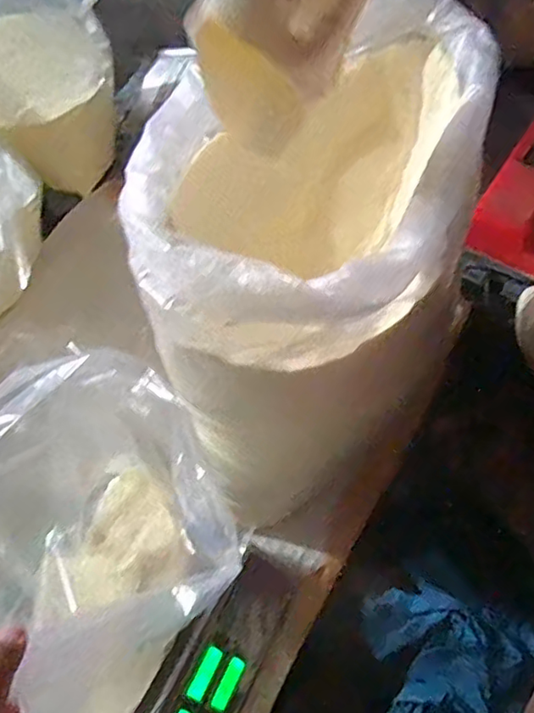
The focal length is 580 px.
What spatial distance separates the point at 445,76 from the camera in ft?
1.878

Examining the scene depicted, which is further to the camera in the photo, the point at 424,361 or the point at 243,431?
the point at 424,361

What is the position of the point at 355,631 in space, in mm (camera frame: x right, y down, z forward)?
(111, 343, 695)

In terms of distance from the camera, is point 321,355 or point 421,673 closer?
point 321,355

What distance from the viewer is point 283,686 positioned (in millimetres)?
677

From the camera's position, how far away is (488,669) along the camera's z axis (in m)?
0.634

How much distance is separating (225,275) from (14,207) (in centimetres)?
59.2

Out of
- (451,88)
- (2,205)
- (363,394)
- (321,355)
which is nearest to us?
(321,355)

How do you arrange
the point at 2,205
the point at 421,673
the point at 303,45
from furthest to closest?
the point at 2,205 > the point at 421,673 > the point at 303,45

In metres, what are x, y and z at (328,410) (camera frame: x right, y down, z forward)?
(0.080, 0.071, 0.747)

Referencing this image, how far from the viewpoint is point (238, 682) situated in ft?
2.147

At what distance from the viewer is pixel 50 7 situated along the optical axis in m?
0.970

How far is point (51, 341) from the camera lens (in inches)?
32.78

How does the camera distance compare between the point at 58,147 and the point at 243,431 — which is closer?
the point at 243,431

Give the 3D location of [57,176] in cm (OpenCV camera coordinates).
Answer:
(-37.2, -31.6, 107.9)

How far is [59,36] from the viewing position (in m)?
1.021

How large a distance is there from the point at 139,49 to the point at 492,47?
3.387ft

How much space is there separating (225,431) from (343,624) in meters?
0.287

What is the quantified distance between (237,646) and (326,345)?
15.93 inches

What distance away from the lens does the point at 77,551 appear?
625 millimetres

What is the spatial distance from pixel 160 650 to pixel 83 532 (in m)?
0.155

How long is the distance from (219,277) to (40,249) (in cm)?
73.7

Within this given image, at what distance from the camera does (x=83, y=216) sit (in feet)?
3.638
